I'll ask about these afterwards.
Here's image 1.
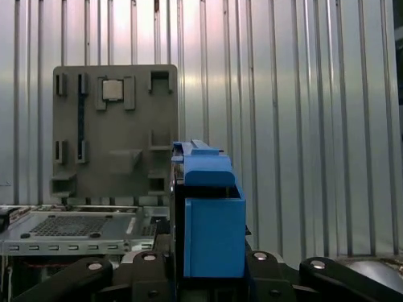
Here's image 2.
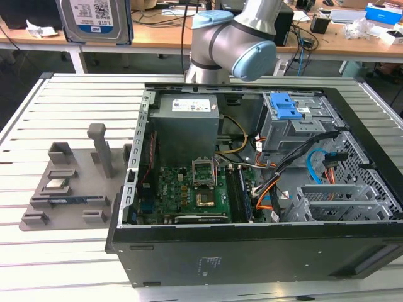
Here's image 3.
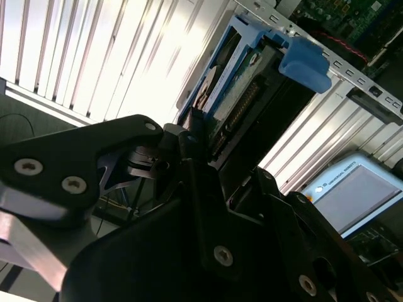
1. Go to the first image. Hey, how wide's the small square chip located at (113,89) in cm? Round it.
3cm.
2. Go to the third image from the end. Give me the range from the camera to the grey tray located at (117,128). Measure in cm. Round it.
53cm.
